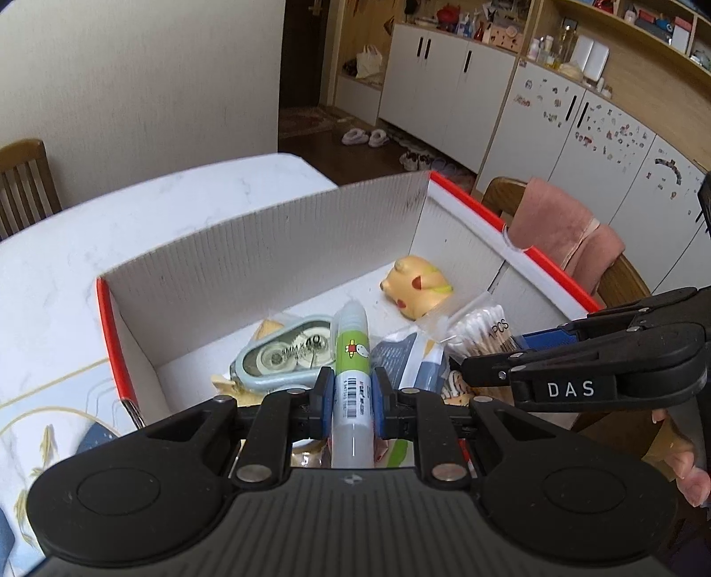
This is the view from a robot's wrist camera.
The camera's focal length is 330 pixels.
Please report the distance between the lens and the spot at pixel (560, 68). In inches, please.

47.0 in.

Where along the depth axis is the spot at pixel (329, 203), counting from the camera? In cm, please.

Somewhere near 24.2 cm.

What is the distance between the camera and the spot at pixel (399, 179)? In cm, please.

That's 26.7 cm.

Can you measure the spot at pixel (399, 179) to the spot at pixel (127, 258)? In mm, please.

That's roughly 300 mm.

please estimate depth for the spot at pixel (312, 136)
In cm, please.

Approximately 234.1 cm.

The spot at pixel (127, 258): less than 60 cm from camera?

Yes.

